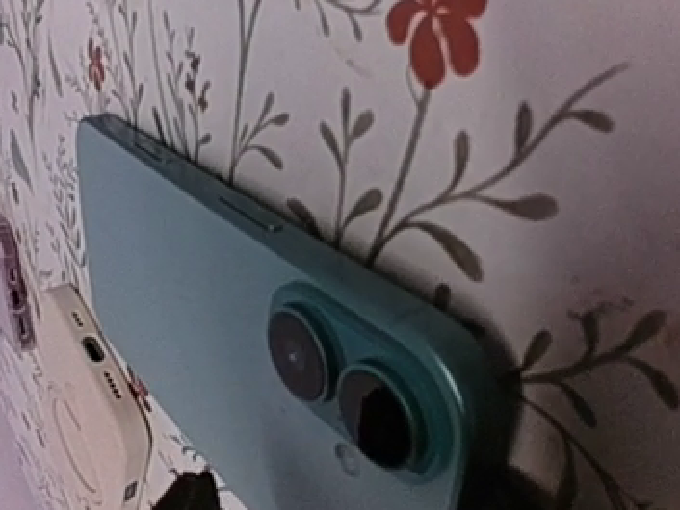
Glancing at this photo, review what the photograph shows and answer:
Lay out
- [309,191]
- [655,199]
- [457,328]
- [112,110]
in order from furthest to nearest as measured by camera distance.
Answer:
[112,110] → [309,191] → [457,328] → [655,199]

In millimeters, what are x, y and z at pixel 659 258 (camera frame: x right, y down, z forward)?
(36, 1, 69)

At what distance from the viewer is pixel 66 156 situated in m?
0.21

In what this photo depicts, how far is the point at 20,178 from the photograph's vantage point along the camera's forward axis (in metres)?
0.27

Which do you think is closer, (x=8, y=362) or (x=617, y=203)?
(x=617, y=203)

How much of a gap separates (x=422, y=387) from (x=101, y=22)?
135 millimetres

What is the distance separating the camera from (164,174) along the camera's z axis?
5.28 inches

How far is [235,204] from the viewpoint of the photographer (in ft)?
0.40

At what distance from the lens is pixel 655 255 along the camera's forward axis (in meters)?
0.07

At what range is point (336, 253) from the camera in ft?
0.34

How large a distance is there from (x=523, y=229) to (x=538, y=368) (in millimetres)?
20

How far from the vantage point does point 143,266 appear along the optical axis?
15.4cm

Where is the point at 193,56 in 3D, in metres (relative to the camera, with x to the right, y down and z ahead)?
(-0.031, -0.041, 0.130)

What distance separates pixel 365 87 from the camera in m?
0.10

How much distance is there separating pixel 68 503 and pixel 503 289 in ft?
1.35

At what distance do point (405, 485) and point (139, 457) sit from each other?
0.15 metres

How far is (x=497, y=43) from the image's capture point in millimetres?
77

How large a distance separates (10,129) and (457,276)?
0.24 metres

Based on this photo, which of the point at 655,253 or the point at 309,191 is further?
the point at 309,191

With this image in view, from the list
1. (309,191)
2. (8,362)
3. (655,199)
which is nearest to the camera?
(655,199)

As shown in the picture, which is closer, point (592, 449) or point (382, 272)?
point (592, 449)

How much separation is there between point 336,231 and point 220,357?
40 mm

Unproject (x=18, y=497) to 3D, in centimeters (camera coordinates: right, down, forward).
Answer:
(-31.5, 24.8, 57.3)
